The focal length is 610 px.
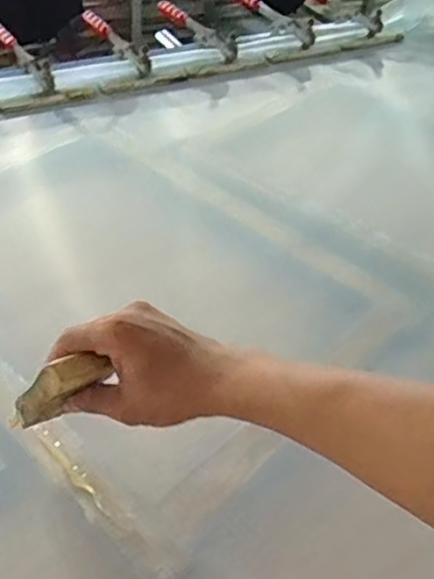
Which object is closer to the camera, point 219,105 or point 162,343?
point 162,343

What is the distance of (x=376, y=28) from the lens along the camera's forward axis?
111.0 cm

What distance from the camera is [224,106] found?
36.21 inches

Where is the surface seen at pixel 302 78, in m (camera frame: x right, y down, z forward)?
(0.143, -0.352, 1.006)

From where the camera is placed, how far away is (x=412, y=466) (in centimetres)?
32.1

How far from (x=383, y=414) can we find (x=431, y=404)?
0.081 feet

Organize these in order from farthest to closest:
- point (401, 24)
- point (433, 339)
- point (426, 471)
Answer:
1. point (401, 24)
2. point (433, 339)
3. point (426, 471)

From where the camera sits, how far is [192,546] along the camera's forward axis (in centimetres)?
44.8

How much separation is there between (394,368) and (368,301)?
0.075m

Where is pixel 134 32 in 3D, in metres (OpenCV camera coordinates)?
(-0.307, -0.960, 2.222)

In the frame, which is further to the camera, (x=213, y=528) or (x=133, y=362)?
(x=213, y=528)

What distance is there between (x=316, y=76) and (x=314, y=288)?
0.504m

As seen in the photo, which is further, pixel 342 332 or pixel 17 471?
pixel 342 332

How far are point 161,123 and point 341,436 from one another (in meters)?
0.638

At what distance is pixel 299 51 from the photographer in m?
1.091

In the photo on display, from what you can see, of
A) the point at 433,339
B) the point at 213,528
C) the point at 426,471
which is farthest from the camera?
the point at 433,339

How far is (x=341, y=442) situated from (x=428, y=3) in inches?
41.46

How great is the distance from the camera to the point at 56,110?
893 millimetres

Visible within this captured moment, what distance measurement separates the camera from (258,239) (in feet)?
2.343

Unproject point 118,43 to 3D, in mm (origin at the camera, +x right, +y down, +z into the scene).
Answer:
(-165, -414, 1003)

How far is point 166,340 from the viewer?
39.7cm

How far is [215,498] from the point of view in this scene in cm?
47.9

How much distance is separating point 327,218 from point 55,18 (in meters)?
1.673
